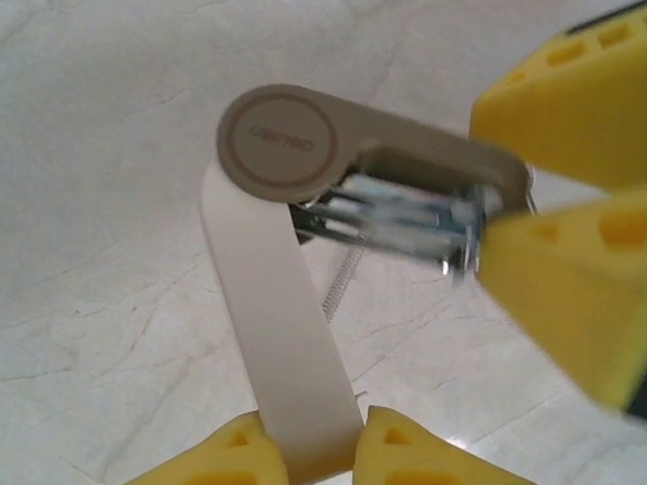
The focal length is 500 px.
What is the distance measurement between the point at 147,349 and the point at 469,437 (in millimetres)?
184

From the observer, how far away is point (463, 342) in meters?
0.29

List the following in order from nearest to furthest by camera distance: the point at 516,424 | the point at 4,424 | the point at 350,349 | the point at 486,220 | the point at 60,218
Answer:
the point at 486,220, the point at 4,424, the point at 60,218, the point at 350,349, the point at 516,424

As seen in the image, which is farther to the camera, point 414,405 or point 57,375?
point 414,405

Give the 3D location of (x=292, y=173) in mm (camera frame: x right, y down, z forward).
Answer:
(-6, -13, 93)

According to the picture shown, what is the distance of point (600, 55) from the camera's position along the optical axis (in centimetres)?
12.8

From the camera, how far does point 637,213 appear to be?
0.287 ft

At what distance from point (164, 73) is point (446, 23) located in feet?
0.63

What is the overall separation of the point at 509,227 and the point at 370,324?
0.609 feet

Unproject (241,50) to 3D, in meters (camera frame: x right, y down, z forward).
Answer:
(-0.046, -0.109, 0.287)

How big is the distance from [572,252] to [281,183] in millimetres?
53

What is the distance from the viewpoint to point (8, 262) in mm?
226

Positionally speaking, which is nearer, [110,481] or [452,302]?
[110,481]

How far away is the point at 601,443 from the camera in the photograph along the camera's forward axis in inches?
12.36

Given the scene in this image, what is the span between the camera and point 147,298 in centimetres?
24.2

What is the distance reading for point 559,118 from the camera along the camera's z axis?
0.14 meters

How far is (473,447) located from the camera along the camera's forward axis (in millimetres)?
284

